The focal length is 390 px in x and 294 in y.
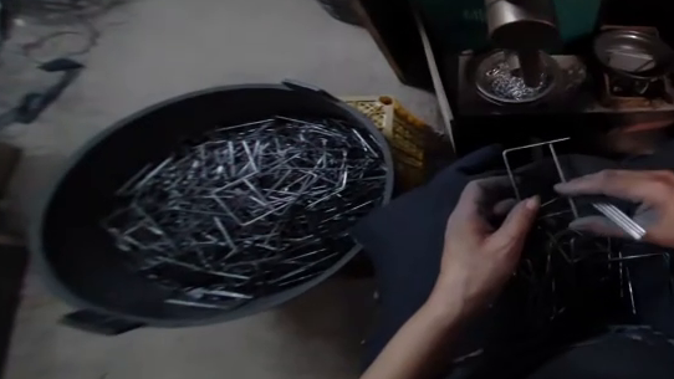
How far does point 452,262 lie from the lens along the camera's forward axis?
329 millimetres

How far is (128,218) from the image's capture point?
0.951 m

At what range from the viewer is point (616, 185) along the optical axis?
0.877ft

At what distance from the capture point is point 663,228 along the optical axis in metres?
0.247

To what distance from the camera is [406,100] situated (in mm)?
1126

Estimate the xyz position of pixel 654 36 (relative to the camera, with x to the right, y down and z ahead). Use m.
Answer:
(0.572, -0.399, 0.599)

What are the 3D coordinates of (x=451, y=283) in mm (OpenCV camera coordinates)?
(75, 96, 326)

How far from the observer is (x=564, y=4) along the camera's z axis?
1.784 ft

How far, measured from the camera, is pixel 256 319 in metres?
1.134

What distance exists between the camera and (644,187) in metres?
0.249

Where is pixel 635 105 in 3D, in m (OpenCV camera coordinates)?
(0.532, -0.197, 0.644)

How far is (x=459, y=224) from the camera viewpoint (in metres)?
0.336
